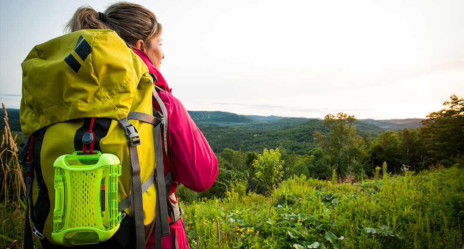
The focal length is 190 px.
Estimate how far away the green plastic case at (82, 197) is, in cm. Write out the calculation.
Edge pixels: (81, 150), (81, 244)
Real span ≈ 31.6 cm
Span in the image = 244 - 150 = 94 px
Depth = focal length * real span / span in the image = 190 * 31.6 / 94 = 63.9 cm
